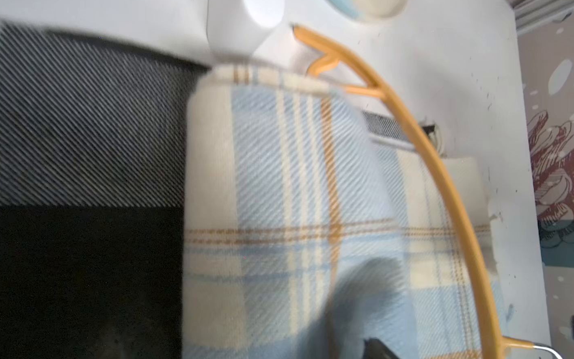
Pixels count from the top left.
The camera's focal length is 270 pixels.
1. Next, the distance between pixel (x=496, y=119) and pixel (x=514, y=98). Report lengths in centimeters. Use a full sentence.
The real-world distance between pixel (x=496, y=119) and pixel (x=514, y=98) is approximately 12.7 cm.
2. What's the depth to pixel (x=38, y=254) in centimeters? Use a full sentence.
From the viewpoint of this photo, pixel (x=38, y=254) is 9.8 cm away.
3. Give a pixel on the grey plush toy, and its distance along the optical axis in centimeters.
No grey plush toy in view, so I can't say.
4. Please report the distance between the lens and the folded scarf at (x=281, y=209). Report lengths in centimeters. Use a full sentence.
The camera's distance to the folded scarf at (x=281, y=209) comes out to 12.3 cm.
